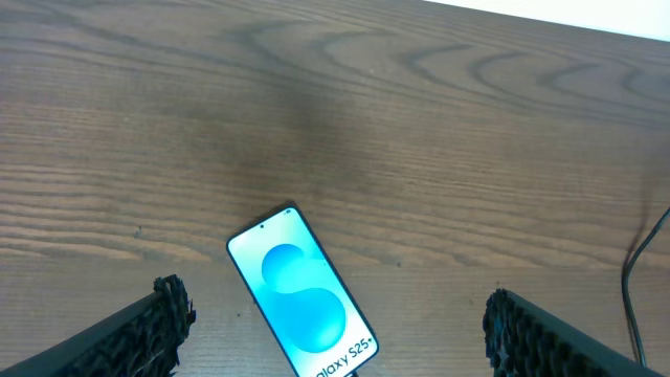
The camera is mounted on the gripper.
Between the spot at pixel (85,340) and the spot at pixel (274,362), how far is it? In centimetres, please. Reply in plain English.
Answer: approx 26.3 cm
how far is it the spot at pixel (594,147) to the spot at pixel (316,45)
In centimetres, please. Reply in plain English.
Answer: About 38.2 cm.
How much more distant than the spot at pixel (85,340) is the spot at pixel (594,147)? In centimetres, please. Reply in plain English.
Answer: Looks like 37.6 cm.
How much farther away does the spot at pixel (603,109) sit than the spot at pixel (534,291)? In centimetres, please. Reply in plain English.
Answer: Just about 10.2 cm.
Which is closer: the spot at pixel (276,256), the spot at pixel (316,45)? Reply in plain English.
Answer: That's the spot at pixel (276,256).
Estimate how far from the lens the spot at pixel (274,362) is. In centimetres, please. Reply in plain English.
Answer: Roughly 29.7 cm from the viewpoint.
